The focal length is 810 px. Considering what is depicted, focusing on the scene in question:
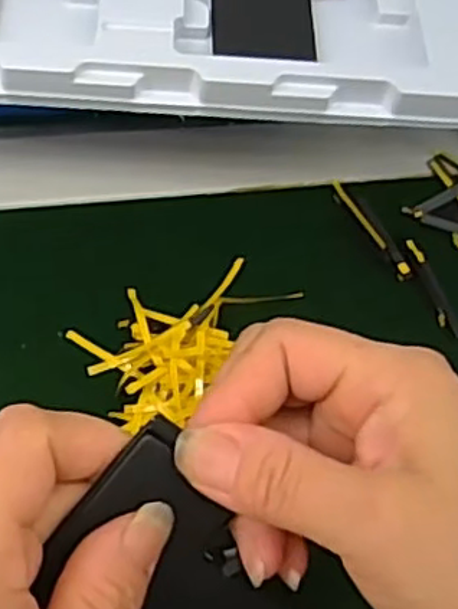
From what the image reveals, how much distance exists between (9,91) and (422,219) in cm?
19.2

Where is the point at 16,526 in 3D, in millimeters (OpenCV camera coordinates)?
(-49, 51, 190)

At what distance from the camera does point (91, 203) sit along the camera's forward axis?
1.189ft

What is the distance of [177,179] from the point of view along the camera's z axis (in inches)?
14.70

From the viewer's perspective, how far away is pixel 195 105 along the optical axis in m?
0.307

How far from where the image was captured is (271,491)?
0.207 m

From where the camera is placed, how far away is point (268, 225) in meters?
0.361

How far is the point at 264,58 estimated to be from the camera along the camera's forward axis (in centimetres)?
31.5

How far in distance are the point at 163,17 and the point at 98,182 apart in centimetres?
9.1

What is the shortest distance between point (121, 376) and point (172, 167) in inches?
4.33

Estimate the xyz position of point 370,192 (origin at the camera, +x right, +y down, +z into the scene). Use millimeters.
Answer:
(66, -53, 376)

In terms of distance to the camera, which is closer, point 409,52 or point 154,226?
point 409,52

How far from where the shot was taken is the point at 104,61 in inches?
11.56

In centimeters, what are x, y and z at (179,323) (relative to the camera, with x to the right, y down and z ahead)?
(-2.0, 0.7, 32.9)

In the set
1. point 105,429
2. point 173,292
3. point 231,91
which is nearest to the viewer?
point 105,429

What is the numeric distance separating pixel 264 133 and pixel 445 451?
0.220 metres

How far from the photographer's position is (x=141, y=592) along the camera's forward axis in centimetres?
21.0

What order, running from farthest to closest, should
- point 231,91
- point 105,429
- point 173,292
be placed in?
point 173,292, point 231,91, point 105,429

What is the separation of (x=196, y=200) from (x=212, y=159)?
2.5 cm

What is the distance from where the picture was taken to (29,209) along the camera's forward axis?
356 millimetres

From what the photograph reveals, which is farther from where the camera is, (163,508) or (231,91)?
(231,91)

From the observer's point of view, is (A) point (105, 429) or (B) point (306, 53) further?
(B) point (306, 53)

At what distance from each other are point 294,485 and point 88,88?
0.168 meters
